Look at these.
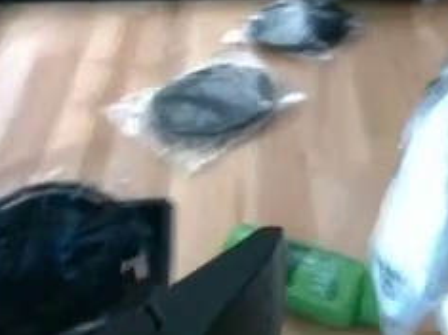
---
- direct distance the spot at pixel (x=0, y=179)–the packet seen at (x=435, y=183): 14.0 inches
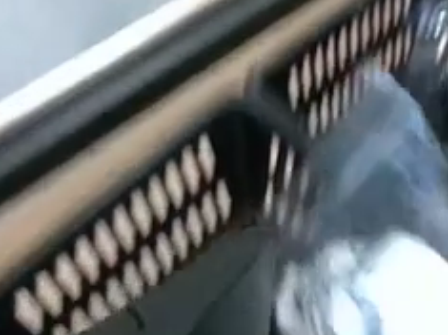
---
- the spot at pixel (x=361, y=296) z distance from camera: 6.7 inches
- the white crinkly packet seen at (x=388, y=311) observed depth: 6.5 inches
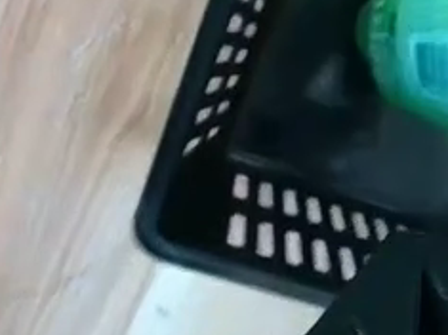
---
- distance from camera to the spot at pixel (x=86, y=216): 7.6 inches
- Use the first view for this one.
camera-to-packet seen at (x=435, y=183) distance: 6.0 inches
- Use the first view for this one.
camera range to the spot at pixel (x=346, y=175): 16.4 inches
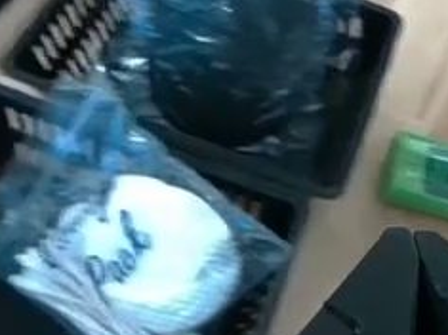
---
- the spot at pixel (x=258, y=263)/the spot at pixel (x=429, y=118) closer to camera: the spot at pixel (x=258, y=263)
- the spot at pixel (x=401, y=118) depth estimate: 13.4 inches
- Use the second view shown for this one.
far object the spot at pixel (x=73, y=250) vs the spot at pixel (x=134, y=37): the spot at pixel (x=134, y=37)
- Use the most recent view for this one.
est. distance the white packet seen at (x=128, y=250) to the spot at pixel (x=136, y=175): 1.2 inches
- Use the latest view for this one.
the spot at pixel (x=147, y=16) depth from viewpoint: 12.1 inches
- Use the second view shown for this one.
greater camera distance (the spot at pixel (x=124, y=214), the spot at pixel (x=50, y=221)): the spot at pixel (x=50, y=221)
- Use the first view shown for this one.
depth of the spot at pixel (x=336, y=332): 12.8 inches
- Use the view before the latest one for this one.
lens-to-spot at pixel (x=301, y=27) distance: 7.2 inches
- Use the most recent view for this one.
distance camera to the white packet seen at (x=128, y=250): 10.1 inches
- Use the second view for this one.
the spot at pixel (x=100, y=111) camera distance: 10.3 inches
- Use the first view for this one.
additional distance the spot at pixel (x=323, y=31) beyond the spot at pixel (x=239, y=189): 5.6 inches
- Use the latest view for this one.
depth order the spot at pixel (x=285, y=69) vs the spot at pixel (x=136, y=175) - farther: the spot at pixel (x=285, y=69)
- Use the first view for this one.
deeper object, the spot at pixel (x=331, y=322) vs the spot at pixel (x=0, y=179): the spot at pixel (x=0, y=179)
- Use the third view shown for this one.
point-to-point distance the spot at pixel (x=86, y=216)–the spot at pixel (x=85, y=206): 0.1 inches
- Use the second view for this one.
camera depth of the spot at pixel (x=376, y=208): 6.8 inches
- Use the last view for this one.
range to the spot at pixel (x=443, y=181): 11.7 inches
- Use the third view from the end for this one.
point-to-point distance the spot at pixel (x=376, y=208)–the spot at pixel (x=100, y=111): 5.2 inches
